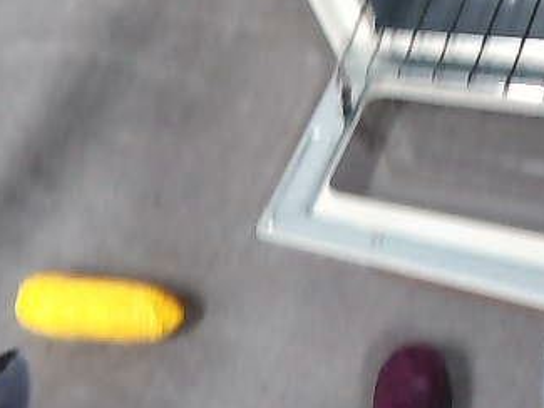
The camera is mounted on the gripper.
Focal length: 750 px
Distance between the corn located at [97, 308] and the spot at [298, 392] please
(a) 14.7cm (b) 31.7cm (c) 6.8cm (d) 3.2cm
(a)
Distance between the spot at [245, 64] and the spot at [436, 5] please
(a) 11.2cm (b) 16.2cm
(b)
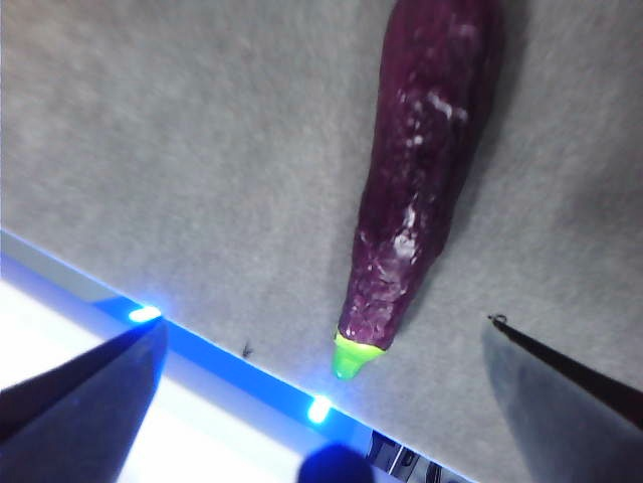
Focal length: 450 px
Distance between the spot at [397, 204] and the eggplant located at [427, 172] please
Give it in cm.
1.5cm.
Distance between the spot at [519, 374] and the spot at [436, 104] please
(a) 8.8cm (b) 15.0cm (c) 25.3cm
(a)
